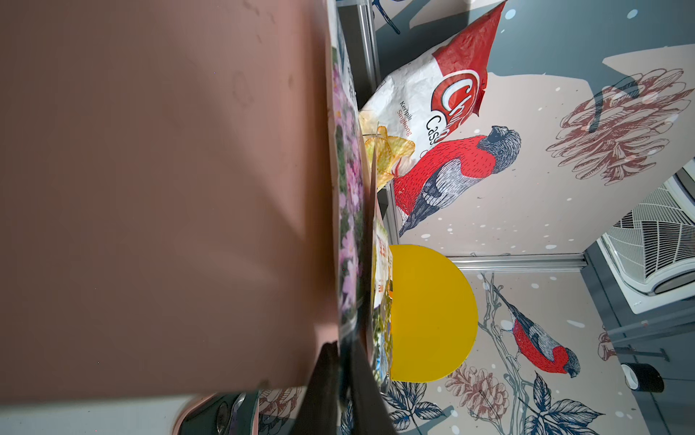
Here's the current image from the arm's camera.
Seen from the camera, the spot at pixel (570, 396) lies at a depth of 58.9 centimeters.
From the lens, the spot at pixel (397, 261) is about 43.5 centimeters away.
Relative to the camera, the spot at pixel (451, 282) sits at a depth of 39.8 centimeters.
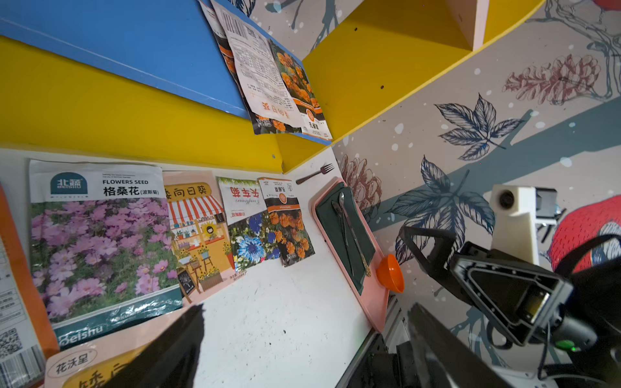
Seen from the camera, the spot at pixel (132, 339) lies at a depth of 21.8 centimeters.
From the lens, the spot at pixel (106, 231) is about 22.9 centimeters away.
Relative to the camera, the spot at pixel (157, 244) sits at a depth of 25.8 centimeters.
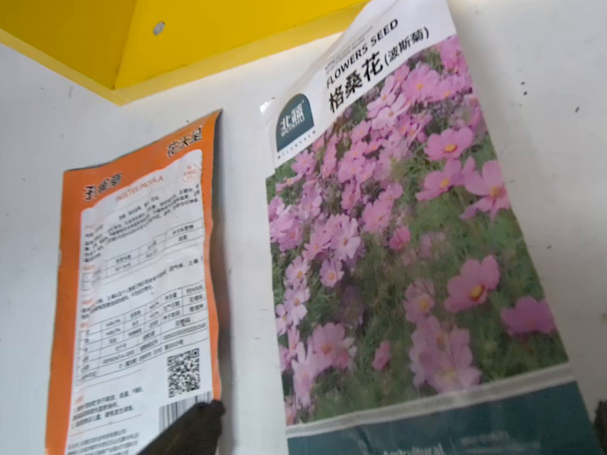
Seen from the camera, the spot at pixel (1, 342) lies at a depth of 28.4 centimeters.
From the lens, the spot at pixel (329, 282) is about 14.4 centimeters away.
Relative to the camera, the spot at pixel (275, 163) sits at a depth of 18.7 centimeters.
